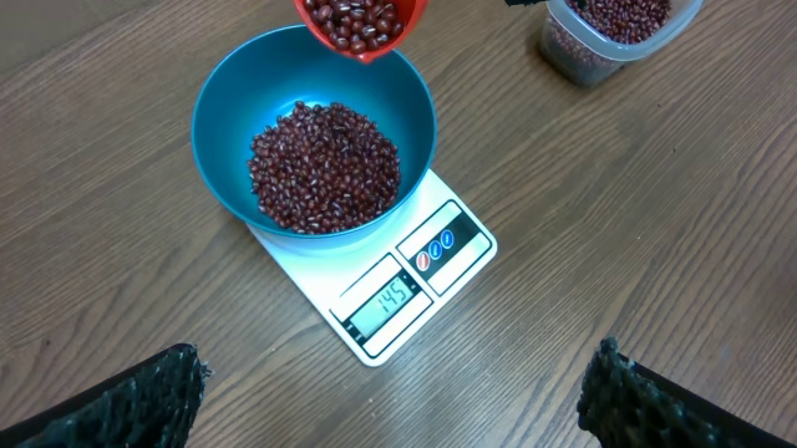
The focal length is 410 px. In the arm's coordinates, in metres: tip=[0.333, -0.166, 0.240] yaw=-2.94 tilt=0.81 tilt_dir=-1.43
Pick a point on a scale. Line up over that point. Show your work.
Scale: at (430, 280)
Going straight down, the gripper lands at: (376, 370)
Gap right in the image ≈ 0.041 m
Gap up in the image ≈ 0.071 m
Image right, in the arm's axes = (cos(yaw), sin(yaw)) = (cos(-2.94), sin(-2.94)) = (-0.980, -0.200)
Image up, in the arm's axes = (-sin(yaw), cos(yaw)) = (0.200, -0.980)
Move = gap right × image right + gap up × image up = 0.041 × (-0.980, -0.200) + 0.071 × (0.200, -0.980) = (-0.026, -0.078) m
Goal = tip + move = (0.333, -0.166) + (-0.026, -0.078) = (0.307, -0.244) m
Length of the move = √((-0.026)² + (-0.078)²) = 0.082 m
Lined up to begin with (within 0.02 m)? 0.082 ≥ 0.02, so no
